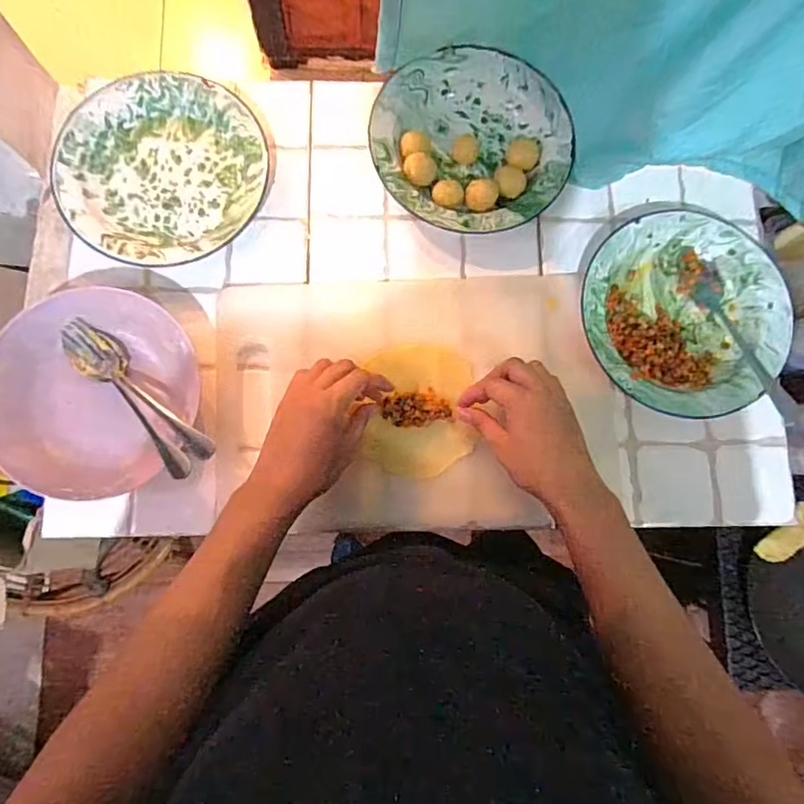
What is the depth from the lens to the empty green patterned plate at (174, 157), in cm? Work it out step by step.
Edge pixels: (49, 168), (273, 168)
True size parallel to the image plane ≈ 23.5 cm
Apparent size = 273 − 49 = 224 px
Focal length ≈ 540 px
Depth = focal length × true size ÷ apparent size = 540 × 23.5 ÷ 224 = 56.7 cm
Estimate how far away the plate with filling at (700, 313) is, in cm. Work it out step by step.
Edge pixels: (581, 313), (793, 313)
True size parallel to the image plane ≈ 22.0 cm
Apparent size = 793 − 581 = 212 px
Depth = focal length × true size ÷ apparent size = 540 × 22.0 ÷ 212 = 56.0 cm
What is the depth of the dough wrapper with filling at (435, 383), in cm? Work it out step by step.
Edge pixels: (418, 343), (418, 479)
True size parallel to the image plane ≈ 13.6 cm
Apparent size = 479 − 343 = 136 px
Depth = focal length × true size ÷ apparent size = 540 × 13.6 ÷ 136 = 54.0 cm
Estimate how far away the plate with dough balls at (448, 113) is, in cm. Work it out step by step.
Edge pixels: (367, 139), (575, 139)
True size parallel to the image plane ≈ 22.5 cm
Apparent size = 575 − 367 = 208 px
Depth = focal length × true size ÷ apparent size = 540 × 22.5 ÷ 208 = 58.4 cm
